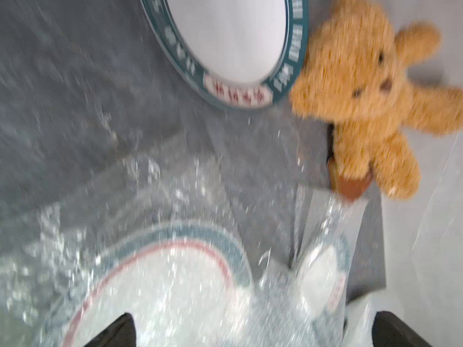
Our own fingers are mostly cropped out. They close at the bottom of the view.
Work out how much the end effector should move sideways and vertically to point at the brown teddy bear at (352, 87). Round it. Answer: right 11 cm, up 7 cm
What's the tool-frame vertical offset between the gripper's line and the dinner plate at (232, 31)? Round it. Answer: up 11 cm
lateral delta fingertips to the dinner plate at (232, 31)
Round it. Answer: left 2 cm
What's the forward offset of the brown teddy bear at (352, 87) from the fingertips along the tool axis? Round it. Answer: around 24 cm
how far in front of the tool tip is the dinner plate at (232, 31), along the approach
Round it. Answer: around 21 cm
